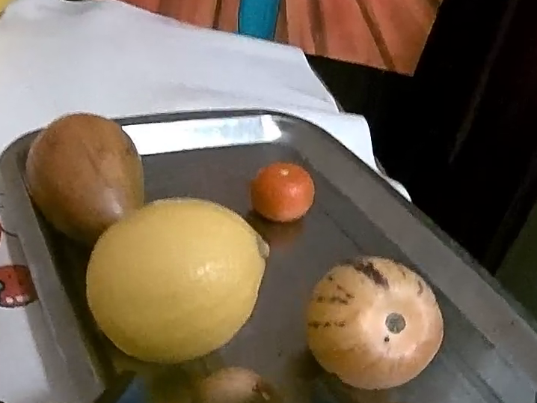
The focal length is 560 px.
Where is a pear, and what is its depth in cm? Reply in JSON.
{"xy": [82, 174], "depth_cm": 22.1}
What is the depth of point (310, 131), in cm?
35.5
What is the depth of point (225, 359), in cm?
21.0
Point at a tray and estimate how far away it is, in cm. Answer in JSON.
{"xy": [380, 210], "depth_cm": 30.5}
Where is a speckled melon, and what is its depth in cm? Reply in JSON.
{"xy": [375, 322], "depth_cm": 18.9}
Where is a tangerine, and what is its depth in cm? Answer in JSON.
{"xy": [280, 192], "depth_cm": 27.6}
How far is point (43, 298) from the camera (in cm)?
20.1
